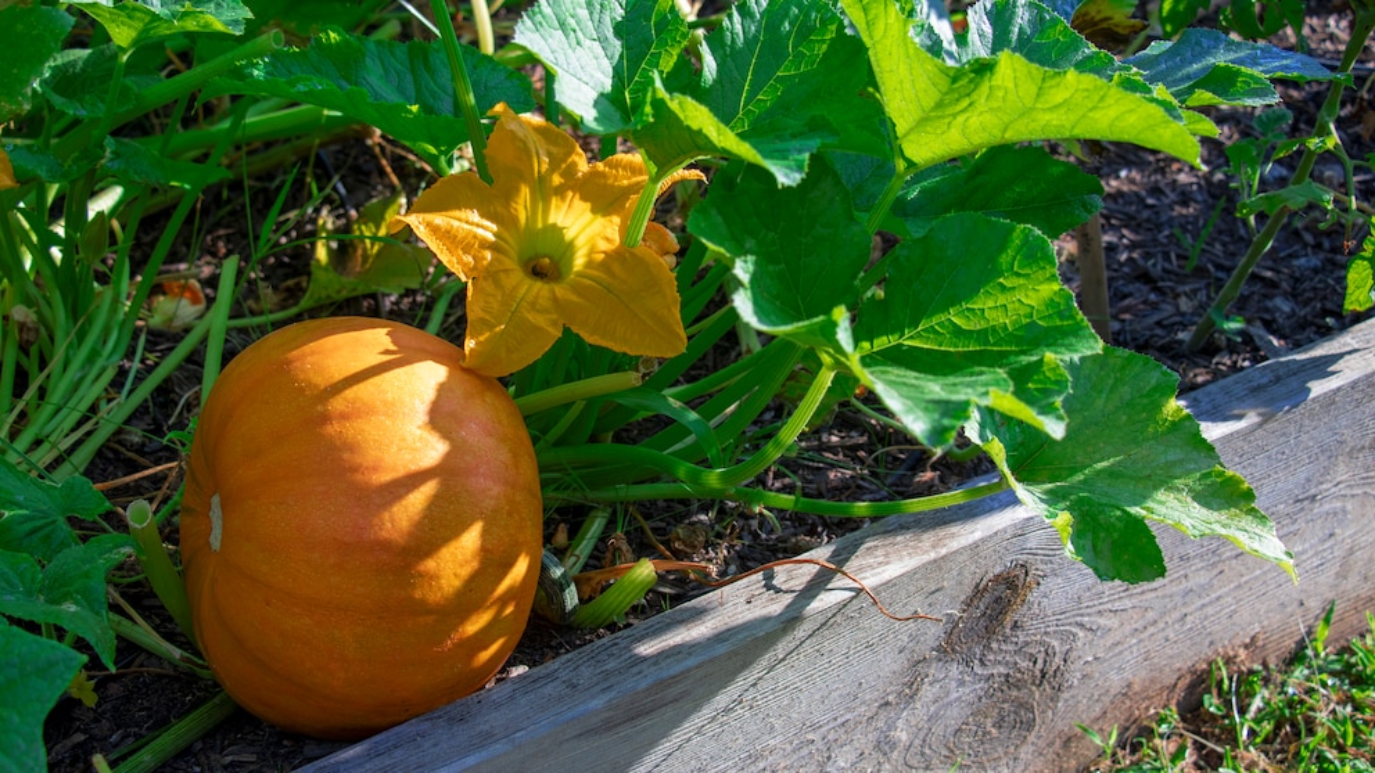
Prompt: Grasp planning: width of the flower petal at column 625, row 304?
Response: Something like 6.3 cm.

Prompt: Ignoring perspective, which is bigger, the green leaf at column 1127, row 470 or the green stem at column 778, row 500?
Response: The green stem is bigger.

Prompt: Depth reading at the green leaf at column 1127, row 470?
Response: Somewhere near 115.6 cm.

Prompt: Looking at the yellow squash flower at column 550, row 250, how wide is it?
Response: About 15.3 cm.

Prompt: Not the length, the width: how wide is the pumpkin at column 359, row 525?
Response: Roughly 23.9 cm.

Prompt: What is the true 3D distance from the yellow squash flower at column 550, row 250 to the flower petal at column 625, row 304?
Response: ~6.2 cm

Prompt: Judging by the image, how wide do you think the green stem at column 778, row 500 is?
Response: Best guess: 1.1 cm.

